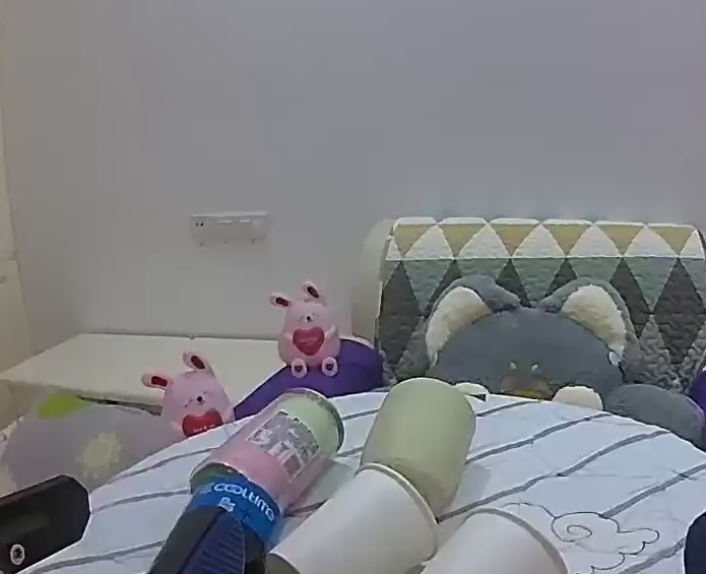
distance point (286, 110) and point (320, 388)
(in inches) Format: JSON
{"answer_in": 29.4}
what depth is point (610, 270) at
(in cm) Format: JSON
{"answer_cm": 110.7}
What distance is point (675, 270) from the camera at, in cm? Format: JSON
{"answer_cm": 106.5}
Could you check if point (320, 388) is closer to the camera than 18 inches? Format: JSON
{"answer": false}
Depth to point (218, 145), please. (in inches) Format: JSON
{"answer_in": 62.1}
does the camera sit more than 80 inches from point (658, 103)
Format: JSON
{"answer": false}
